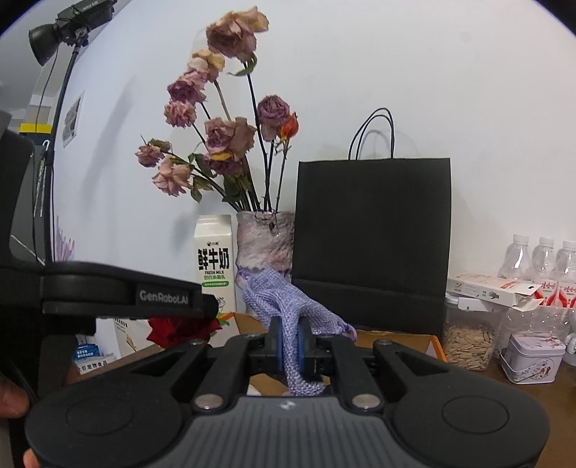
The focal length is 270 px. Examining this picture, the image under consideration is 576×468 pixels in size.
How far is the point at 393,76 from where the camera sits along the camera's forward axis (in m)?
0.415

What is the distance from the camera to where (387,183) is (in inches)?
14.28

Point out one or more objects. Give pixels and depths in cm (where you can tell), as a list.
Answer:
- seed jar (468, 335): 33.7 cm
- small tin (532, 356)
- lilac drawstring pouch (288, 306)
- black paper bag (372, 230): 38.4 cm

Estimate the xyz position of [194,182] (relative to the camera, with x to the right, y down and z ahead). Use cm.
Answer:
(-17.6, -14.5, 46.3)

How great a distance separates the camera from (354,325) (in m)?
0.411

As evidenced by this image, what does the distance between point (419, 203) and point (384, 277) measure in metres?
0.119

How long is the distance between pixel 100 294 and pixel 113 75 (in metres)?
1.533

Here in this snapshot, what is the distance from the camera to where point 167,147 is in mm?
506

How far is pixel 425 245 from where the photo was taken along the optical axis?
1.123ft

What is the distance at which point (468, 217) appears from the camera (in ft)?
1.317

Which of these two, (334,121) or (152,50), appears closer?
(334,121)

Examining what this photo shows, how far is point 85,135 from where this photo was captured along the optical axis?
1080 mm

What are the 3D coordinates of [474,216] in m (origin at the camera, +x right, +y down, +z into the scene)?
(0.335, -0.079, 0.395)

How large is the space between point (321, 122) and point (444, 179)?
29.8cm

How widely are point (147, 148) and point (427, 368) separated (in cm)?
60.8

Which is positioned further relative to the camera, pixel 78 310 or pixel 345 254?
pixel 345 254

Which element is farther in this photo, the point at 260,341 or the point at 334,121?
the point at 334,121

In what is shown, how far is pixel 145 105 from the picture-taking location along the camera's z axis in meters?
0.775
